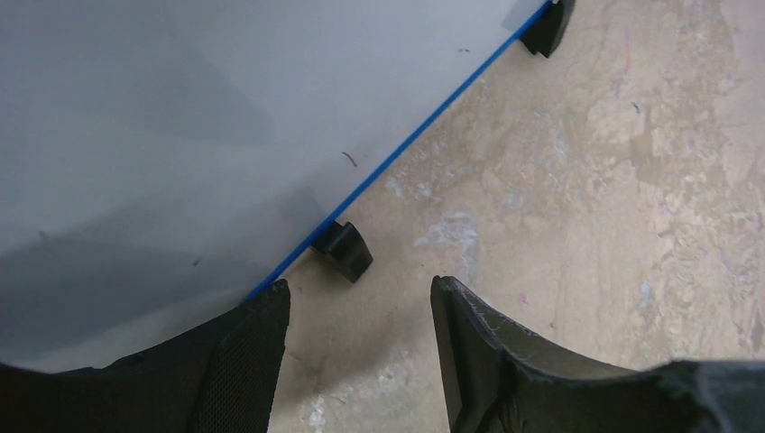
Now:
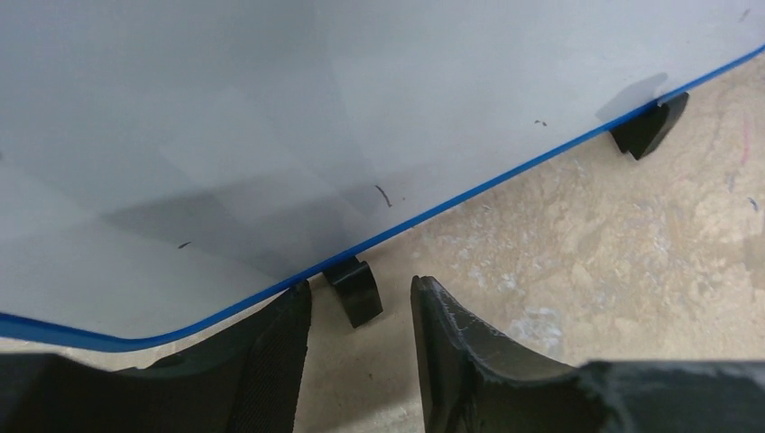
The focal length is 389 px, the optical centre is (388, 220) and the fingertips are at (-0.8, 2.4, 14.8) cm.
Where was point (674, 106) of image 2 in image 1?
[567, 6]
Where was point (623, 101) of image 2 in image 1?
[523, 7]
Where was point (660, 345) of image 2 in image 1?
[564, 236]
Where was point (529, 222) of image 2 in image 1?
[439, 133]
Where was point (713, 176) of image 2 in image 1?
[601, 84]
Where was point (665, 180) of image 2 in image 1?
[560, 89]
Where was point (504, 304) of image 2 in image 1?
[422, 211]
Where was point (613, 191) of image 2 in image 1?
[515, 101]
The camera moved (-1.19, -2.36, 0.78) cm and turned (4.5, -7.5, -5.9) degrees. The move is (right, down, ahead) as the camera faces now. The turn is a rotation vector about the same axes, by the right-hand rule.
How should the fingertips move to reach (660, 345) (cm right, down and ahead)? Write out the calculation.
In image 1: (564, 236)
Lens distortion: small
Without the rotation = (564, 236) rotated by (-4.5, 7.5, 5.9) degrees = (627, 291)
Shift in y = 291 − 345 = -54 px
Pixels from centre = 291 − 220 = 71 px
Depth = (focal length × move down − pixels from centre × move ahead) / shift = (389 × (-2.36) − 71 × 0.78) / (-54) = (-918.04 − 55.38) / (-54) = -973.42 / (-54) = 18.0 cm
Right of the camera ≈ 12.8 cm
Down from the camera ≈ 5.9 cm
From the fingertips = (right, down, depth) − fingertips = (12.8, 5.9, 18.0) − (-0.8, 2.4, 14.8) = (13.6, 3.5, 3.2) cm
Would closing now pinch that exact spot? no
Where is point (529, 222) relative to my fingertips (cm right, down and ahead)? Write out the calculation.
In image 1: (439, 133)
Lens distortion: small
Without the rotation = (439, 133) rotated by (-4.5, 7.5, 5.9) degrees = (498, 171)
Shift in y = 171 − 222 = -51 px
Pixels from centre = 171 − 220 = -49 px
Depth = (focal length × move down − pixels from centre × move ahead) / shift = (389 × (-2.36) − (-49) × 0.78) / (-51) = (-918.04 − (-38.22)) / (-51) = -879.82 / (-51) = 17.3 cm
Right of the camera = (x − centre x) × depth / focal length = (529 − 388) × 17.3 / 389 = 6.3 cm
Down from the camera = (y − centre y) × depth / focal length = (222 − 220) × 17.3 / 389 = 0.1 cm
From the fingertips = (right, down, depth) − fingertips = (6.3, 0.1, 17.3) − (-0.8, 2.4, 14.8) = (7.1, -2.3, 2.5) cm
Would closing now pinch that exact spot? no
